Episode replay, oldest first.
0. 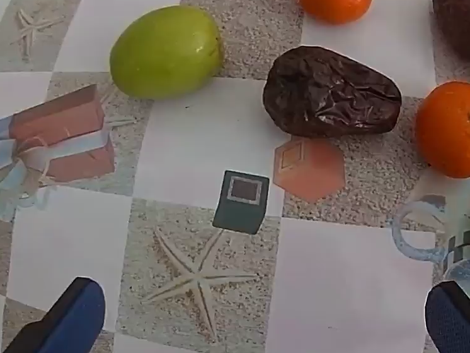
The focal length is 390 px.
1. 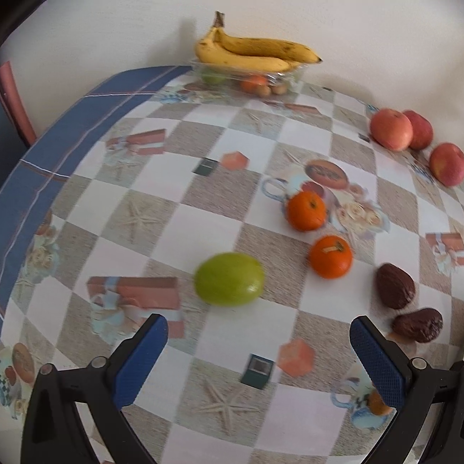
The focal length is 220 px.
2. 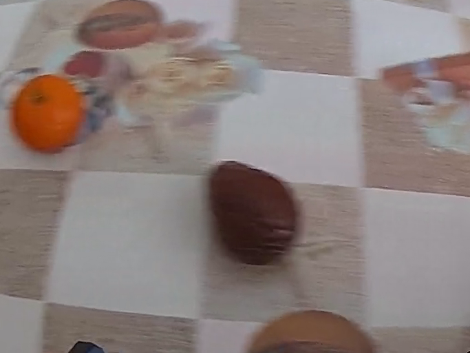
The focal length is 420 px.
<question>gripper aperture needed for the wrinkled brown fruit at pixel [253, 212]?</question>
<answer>3.2 cm</answer>
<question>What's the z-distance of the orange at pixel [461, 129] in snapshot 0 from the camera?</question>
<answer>13.2 cm</answer>
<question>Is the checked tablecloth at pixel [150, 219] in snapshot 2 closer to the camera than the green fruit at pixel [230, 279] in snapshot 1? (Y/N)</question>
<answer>N</answer>
